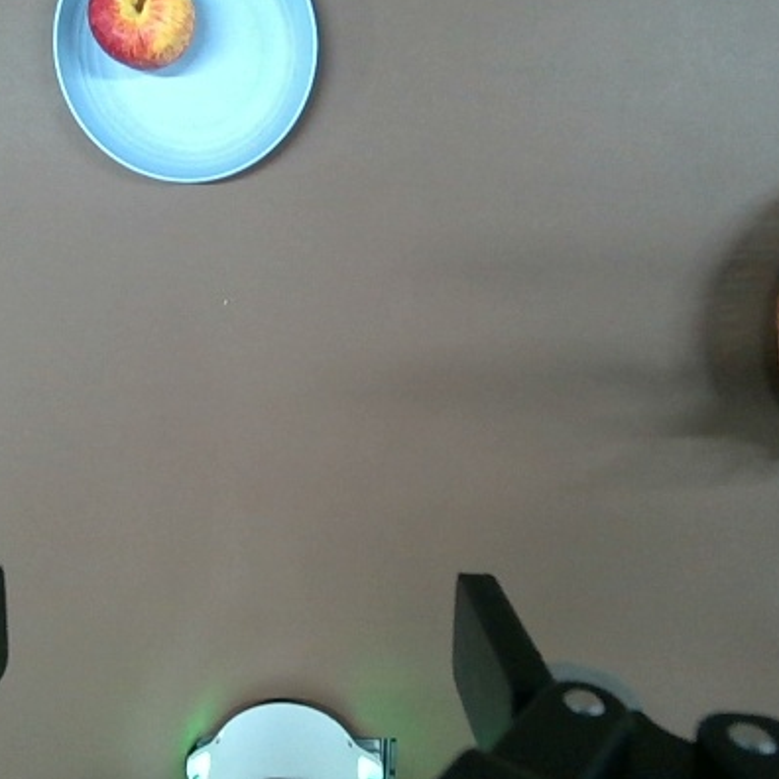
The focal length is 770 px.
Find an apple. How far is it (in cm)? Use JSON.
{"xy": [140, 14], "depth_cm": 52.7}
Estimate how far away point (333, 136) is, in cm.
59.9
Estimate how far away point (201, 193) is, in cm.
61.4
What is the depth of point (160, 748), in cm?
74.0
